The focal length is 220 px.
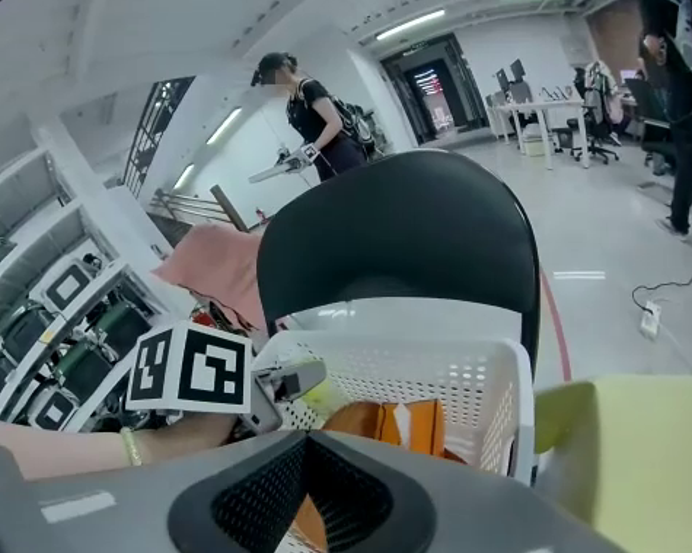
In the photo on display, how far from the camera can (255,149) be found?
4132 millimetres

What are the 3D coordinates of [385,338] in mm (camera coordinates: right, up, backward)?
(48, -72, -256)

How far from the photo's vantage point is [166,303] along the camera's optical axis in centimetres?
122.9

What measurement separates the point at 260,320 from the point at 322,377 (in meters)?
0.90

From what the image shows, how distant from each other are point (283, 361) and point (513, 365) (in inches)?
12.72

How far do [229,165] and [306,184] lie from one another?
6.380 feet

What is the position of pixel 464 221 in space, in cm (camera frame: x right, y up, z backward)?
(12.9, 6.3, -23.7)

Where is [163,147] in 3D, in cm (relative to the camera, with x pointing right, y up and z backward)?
(-383.5, 311.5, -372.6)

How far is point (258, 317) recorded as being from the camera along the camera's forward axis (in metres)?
1.02

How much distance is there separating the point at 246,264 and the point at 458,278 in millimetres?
799

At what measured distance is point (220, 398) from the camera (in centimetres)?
11.9

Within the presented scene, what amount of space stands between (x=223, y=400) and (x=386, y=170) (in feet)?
0.98

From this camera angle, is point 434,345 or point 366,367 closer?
point 434,345

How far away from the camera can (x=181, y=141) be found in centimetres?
373.4

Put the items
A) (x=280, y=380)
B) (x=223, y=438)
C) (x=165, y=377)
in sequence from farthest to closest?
1. (x=280, y=380)
2. (x=223, y=438)
3. (x=165, y=377)

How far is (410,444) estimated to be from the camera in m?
0.21

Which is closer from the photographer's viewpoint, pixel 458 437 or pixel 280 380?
pixel 280 380

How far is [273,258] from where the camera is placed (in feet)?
1.25

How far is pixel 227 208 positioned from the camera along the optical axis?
12.439 ft

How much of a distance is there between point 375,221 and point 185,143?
18.590 feet

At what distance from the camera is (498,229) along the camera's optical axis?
218 millimetres

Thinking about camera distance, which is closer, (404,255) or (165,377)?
(165,377)

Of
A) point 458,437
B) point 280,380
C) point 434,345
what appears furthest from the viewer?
point 458,437
